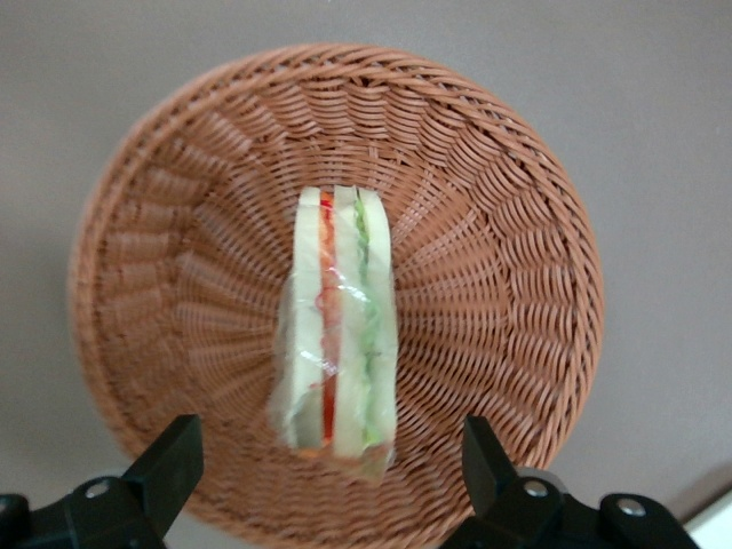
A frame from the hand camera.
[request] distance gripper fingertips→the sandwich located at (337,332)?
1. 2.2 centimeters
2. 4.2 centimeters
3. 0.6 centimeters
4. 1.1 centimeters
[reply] 2.
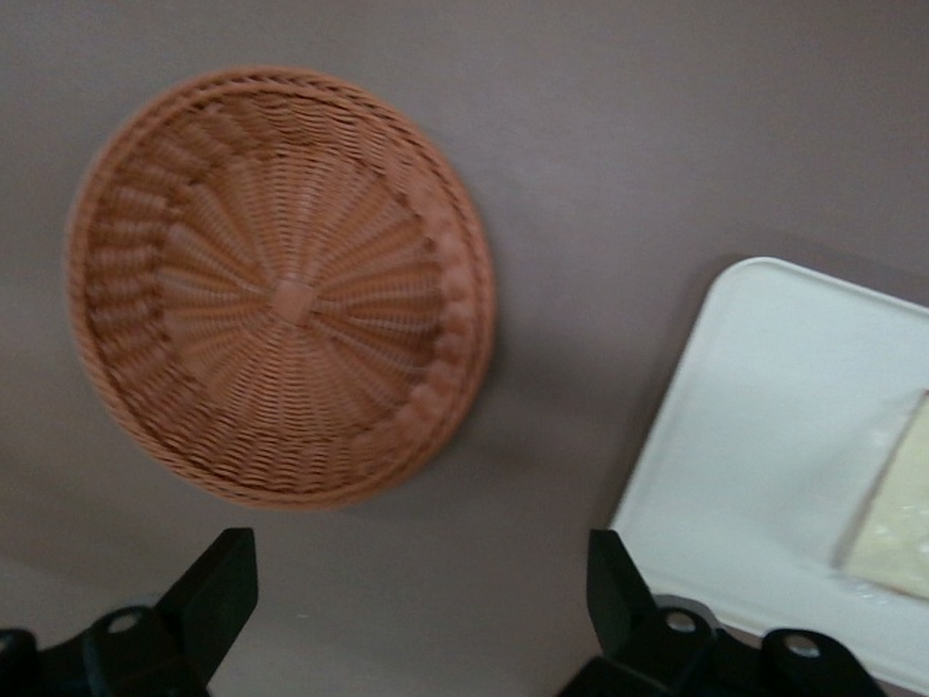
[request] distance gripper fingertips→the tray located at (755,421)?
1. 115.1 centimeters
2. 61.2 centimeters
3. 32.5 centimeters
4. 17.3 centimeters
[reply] 3.
